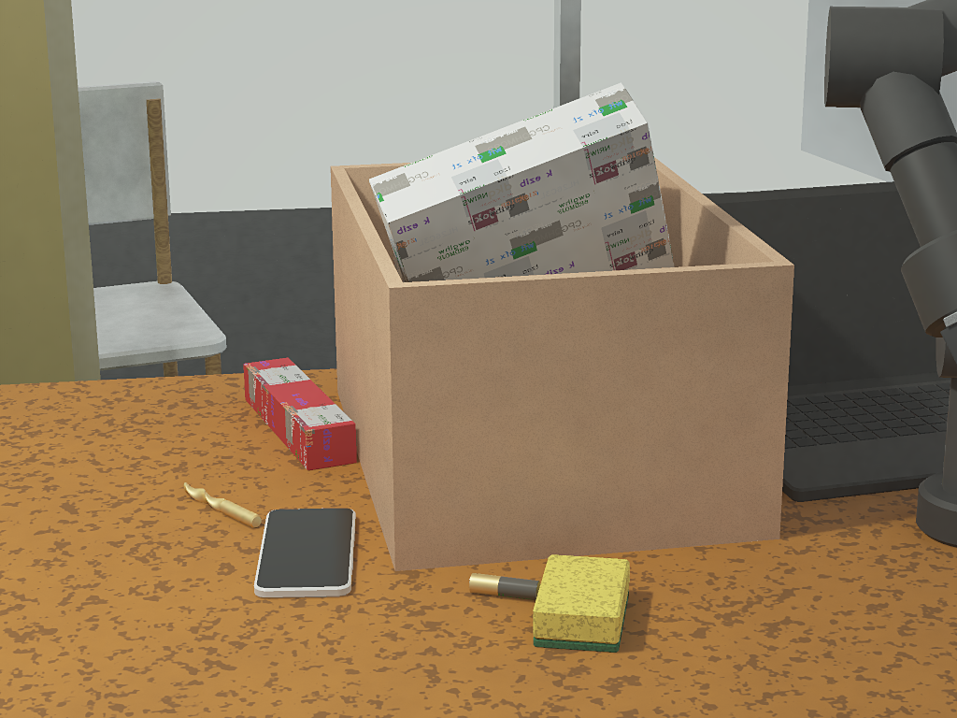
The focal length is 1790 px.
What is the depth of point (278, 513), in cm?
141.5
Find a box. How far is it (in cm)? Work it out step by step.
Location: (533, 198)
Edges: (397, 261), (656, 171)
Size in the image = sqrt((656 - 397)^2 + (261 - 171)^2) = 274 px
Actual size: about 21.4 cm
Distance from the camera = focal length * actual size / size in the image = 1790 * 21.4 / 274 = 139.8 cm
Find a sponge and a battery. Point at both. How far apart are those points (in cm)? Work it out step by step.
Sponge: at (581, 604), depth: about 121.6 cm
Battery: at (504, 586), depth: about 128.5 cm
Gap in the image plane: about 5.2 cm
Depth gap = 128.5 - 121.6 = 6.9 cm
Straight-line distance = sqrt(gap in the image plane^2 + depth gap^2) = sqrt(5.2^2 + 6.9^2) = 8.6 cm
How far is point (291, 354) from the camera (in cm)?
451.2
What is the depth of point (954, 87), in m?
5.856
